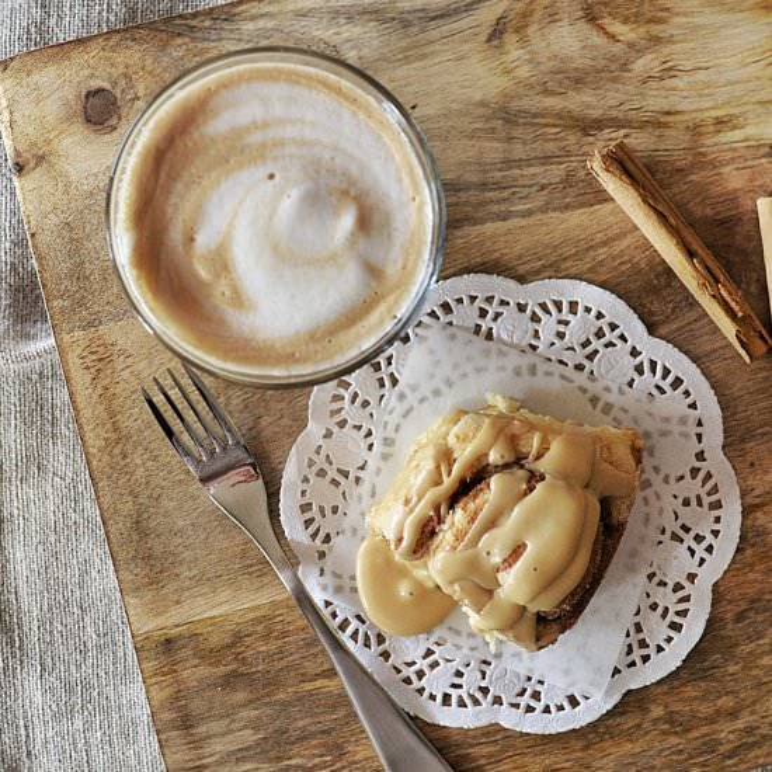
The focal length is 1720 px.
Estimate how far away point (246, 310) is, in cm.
47.4
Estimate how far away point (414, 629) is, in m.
0.517
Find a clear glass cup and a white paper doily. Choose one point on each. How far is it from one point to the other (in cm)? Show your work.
Clear glass cup: pixel (418, 155), depth ≈ 47.8 cm
White paper doily: pixel (677, 545), depth ≈ 51.7 cm
Difference in the image plane ≈ 13.7 cm
Depth difference = 51.7 - 47.8 = 3.9 cm
Total distance = √(difference in the image plane² + depth difference²) = √(13.7² + 3.9²) = 14.2 cm
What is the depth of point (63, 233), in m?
0.533
